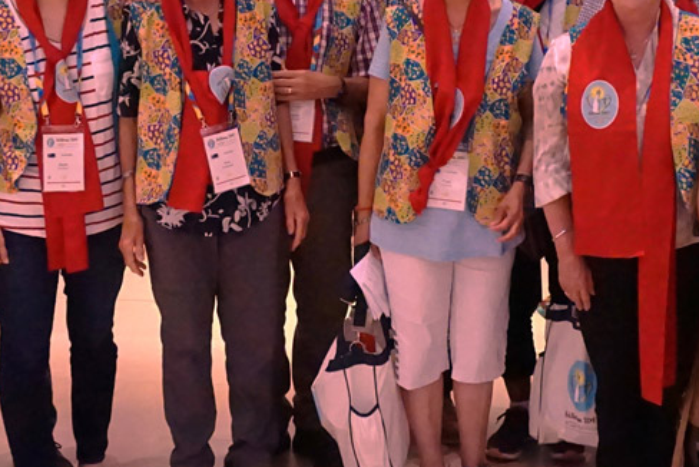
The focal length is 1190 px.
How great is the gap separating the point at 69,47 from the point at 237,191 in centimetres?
62

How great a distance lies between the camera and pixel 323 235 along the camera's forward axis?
384 cm

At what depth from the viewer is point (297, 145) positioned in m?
3.68

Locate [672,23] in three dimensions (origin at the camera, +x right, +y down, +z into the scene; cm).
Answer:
(84, -55, 304)

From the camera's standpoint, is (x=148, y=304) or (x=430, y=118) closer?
(x=430, y=118)

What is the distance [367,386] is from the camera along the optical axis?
3.56 metres

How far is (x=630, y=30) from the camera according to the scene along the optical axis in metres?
3.10

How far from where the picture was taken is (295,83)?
3.56m

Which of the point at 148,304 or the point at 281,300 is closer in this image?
the point at 281,300

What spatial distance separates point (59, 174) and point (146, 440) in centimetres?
131

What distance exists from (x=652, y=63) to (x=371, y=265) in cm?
101

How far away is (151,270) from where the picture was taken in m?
3.55

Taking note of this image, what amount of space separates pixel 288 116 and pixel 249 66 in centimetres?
21

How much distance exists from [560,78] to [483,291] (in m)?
0.69

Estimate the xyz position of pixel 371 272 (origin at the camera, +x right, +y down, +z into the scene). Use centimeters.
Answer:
(7, 12, 352)

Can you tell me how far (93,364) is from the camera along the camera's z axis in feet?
12.5

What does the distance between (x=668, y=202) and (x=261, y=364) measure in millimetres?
1386

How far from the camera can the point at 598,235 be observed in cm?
308

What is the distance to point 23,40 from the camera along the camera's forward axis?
3455 millimetres

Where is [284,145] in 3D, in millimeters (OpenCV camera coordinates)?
(-195, -267, 3621)

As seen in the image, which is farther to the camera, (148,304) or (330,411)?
(148,304)
